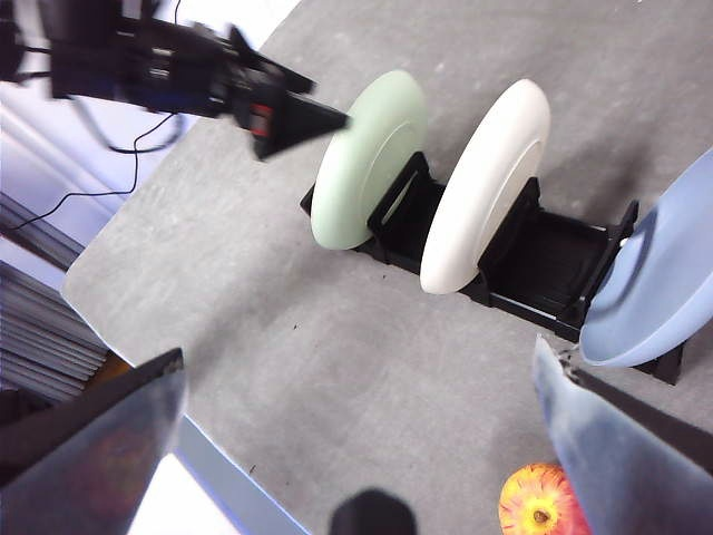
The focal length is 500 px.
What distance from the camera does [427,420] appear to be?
9.2 cm

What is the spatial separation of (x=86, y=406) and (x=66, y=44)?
31.9cm

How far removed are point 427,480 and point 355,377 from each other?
1.478 ft

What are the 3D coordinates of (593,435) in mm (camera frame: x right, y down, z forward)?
(41, 31, 91)

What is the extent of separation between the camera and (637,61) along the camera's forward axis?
0.590 m

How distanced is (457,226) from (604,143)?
0.286 meters

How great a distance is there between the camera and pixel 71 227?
143.5 centimetres

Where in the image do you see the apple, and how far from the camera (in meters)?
(538, 502), 0.054 meters

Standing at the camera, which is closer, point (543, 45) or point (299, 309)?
point (299, 309)

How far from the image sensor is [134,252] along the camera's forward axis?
802 millimetres

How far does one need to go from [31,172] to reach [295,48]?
82.6 cm

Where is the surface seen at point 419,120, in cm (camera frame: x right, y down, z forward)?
(5.5, -14.9, 51.7)

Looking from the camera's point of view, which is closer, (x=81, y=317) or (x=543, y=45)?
(x=543, y=45)

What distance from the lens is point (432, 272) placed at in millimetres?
399

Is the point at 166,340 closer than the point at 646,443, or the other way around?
the point at 646,443

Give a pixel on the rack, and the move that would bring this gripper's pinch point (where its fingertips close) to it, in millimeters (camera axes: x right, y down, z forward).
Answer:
[534, 269], offset (168, -23, 368)

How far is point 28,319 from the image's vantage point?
1.558 meters

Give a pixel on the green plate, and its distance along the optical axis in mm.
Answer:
[369,162], 466 mm

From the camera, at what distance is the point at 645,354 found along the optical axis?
0.313 meters

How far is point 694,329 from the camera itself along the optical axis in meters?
0.294
